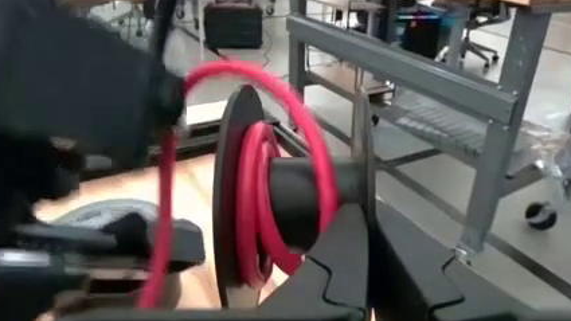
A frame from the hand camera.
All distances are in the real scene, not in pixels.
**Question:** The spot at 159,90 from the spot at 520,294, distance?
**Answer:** Around 157.2 cm.

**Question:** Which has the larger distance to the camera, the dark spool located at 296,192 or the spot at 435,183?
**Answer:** It's the spot at 435,183.

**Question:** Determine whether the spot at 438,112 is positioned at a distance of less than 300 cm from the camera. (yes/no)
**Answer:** yes

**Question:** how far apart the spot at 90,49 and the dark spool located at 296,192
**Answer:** About 6.3 cm, straight-line.

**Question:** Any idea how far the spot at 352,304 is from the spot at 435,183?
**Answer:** I get 210.8 cm.

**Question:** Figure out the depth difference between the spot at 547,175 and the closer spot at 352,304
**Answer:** I'd say 129.2 cm.

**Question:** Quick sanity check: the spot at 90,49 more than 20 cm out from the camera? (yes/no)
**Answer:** no

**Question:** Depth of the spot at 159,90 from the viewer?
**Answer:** The depth is 12.6 cm.

